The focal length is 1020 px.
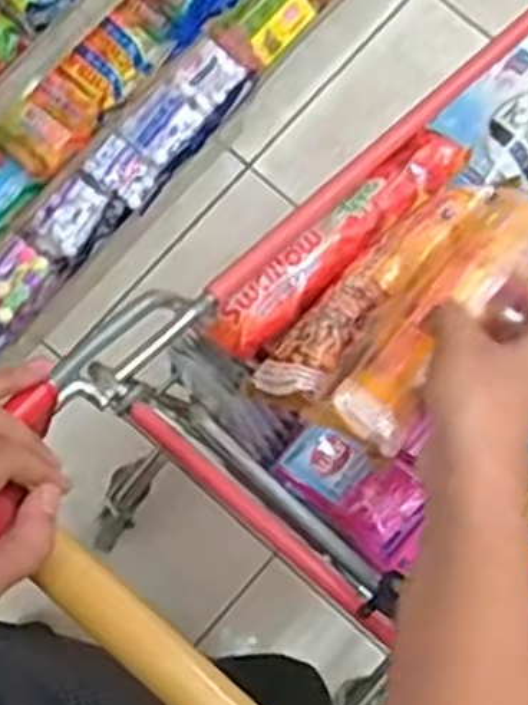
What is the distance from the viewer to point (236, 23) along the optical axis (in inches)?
55.83

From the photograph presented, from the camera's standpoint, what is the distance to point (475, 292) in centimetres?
56.0

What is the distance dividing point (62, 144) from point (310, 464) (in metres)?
0.59

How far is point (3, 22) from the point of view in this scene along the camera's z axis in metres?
0.81

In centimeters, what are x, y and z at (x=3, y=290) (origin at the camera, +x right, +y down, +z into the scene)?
(-32.8, -7.7, 125.7)

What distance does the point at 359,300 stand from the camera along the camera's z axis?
0.61 m

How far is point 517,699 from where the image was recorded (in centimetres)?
39.5

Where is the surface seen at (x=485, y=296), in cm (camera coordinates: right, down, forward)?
(11.4, -2.8, 55.8)

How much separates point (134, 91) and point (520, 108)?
1.584ft

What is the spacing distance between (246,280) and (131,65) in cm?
55.5

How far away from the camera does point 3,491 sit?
444 millimetres

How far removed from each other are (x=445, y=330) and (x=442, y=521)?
106 mm

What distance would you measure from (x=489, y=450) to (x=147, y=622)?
0.17 metres

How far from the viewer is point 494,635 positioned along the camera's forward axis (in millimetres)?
411

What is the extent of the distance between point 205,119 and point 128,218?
0.16 meters

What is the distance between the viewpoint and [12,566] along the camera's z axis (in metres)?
0.44

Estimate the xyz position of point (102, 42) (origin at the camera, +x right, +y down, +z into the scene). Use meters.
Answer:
(-0.171, -0.322, 1.074)

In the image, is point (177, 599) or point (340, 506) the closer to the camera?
point (340, 506)

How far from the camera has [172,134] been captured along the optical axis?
1.34m
